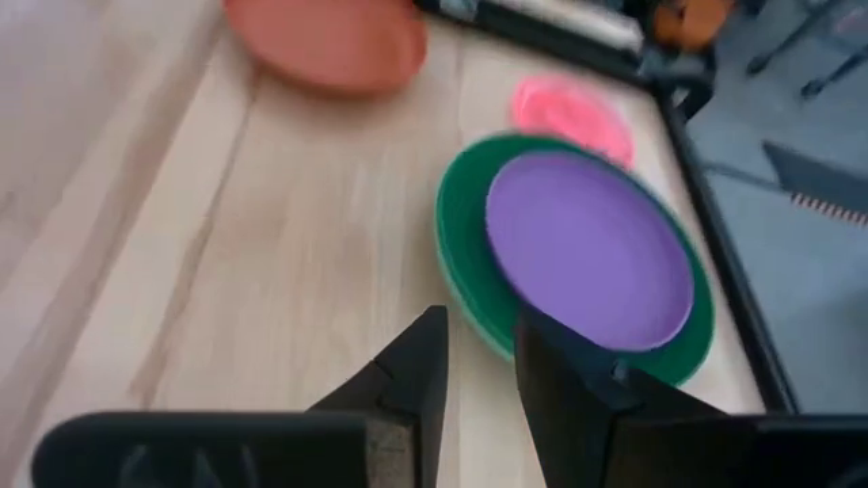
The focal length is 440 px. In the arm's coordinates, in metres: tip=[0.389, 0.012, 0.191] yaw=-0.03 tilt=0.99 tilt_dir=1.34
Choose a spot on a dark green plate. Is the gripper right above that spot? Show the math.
Dark green plate: at (483, 293)
Going straight down, the gripper lands at: (356, 454)
Error right in the image ≈ 0.072 m
Error up in the image ≈ 0.100 m
Image right, in the arm's axes = (cos(yaw), sin(yaw)) = (cos(-0.03), sin(-0.03)) = (1.000, -0.030)
Image up, in the arm's axes = (-sin(yaw), cos(yaw)) = (0.030, 1.000)
Move = error right × image right + error up × image up = 0.072 × (1.000, -0.030) + 0.100 × (0.030, 1.000) = (0.075, 0.098) m
New position = tip + move = (0.389, 0.012) + (0.075, 0.098) = (0.464, 0.110) m
Distance to move = √(0.075² + 0.098²) = 0.123 m
Lined up (within 0.02 m)? 0.123 ≥ 0.02, so no
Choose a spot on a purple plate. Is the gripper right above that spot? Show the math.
Purple plate: at (583, 237)
Going straight down, the gripper lands at: (356, 454)
Error right in the image ≈ 0.182 m
Error up in the image ≈ 0.183 m
Image right, in the arm's axes = (cos(yaw), sin(yaw)) = (cos(-0.03), sin(-0.03)) = (1.000, -0.030)
Image up, in the arm's axes = (-sin(yaw), cos(yaw)) = (0.030, 1.000)
Move = error right × image right + error up × image up = 0.182 × (1.000, -0.030) + 0.183 × (0.030, 1.000) = (0.187, 0.178) m
New position = tip + move = (0.389, 0.012) + (0.187, 0.178) = (0.576, 0.190) m
Distance to move = √(0.187² + 0.178²) = 0.258 m
Lined up (within 0.02 m)? 0.258 ≥ 0.02, so no
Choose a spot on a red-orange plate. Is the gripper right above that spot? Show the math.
Red-orange plate: at (342, 45)
Going straight down, the gripper lands at: (356, 454)
Error right in the image ≈ -0.055 m
Error up in the image ≈ 0.379 m
Image right, in the arm's axes = (cos(yaw), sin(yaw)) = (cos(-0.03), sin(-0.03)) = (1.000, -0.030)
Image up, in the arm's axes = (-sin(yaw), cos(yaw)) = (0.030, 1.000)
Move = error right × image right + error up × image up = -0.055 × (1.000, -0.030) + 0.379 × (0.030, 1.000) = (-0.044, 0.381) m
New position = tip + move = (0.389, 0.012) + (-0.044, 0.381) = (0.345, 0.393) m
Distance to move = √((-0.044)² + 0.381²) = 0.384 m
Lined up (within 0.02 m)? 0.384 ≥ 0.02, so no
